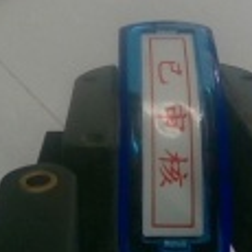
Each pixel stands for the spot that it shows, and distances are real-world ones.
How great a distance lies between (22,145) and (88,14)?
6.5 centimetres

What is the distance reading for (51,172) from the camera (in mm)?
74

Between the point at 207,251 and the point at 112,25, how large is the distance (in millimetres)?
134

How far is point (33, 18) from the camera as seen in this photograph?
0.665 ft

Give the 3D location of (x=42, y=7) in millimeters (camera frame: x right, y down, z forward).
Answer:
(-37, -52, 205)

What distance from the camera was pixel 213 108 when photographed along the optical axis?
91 mm

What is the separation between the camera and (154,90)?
0.092m

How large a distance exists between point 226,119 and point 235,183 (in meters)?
0.012

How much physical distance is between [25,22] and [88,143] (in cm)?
13.8

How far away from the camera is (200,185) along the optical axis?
3.49 inches

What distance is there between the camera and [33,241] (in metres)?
0.060

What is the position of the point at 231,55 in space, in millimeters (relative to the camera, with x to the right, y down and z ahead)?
(45, -30, 201)

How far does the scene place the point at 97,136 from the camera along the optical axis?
80 millimetres

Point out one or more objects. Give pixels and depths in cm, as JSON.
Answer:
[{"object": "blue stamp", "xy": [169, 145], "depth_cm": 8.9}]

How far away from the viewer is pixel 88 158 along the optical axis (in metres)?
0.078
